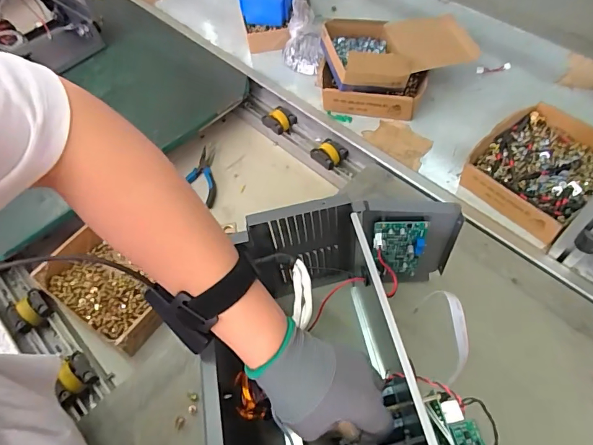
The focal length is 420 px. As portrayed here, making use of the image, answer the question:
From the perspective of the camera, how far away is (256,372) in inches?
12.87

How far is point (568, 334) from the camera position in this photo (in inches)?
22.21

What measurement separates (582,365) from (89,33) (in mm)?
1157

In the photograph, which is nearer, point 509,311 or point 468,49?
point 509,311

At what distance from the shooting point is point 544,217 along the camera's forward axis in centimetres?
59.9

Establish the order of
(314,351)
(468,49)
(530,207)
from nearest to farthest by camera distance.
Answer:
(314,351) < (530,207) < (468,49)

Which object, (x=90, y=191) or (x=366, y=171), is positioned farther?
(x=366, y=171)

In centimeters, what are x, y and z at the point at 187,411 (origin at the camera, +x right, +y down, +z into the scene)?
(-13.9, 24.3, 55.9)

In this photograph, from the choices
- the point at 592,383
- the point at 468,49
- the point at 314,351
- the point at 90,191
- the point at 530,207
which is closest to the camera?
the point at 90,191

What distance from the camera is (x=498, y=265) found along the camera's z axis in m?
0.626

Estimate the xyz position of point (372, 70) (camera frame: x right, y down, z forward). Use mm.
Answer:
(141, -281, 756)

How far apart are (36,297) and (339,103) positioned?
2.047 feet

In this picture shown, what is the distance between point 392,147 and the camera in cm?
77.0

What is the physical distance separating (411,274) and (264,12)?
0.685m

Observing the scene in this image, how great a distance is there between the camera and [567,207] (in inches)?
24.30

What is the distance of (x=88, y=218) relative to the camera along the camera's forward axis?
29.9 centimetres

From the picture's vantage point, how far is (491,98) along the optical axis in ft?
2.668

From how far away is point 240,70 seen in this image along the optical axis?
3.097 ft

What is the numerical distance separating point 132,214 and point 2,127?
8.9cm

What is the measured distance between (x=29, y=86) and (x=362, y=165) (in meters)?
0.614

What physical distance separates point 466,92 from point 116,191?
0.755 metres

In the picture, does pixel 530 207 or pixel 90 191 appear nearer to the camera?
pixel 90 191

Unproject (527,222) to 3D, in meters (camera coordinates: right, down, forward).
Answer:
(0.357, -0.001, 0.623)
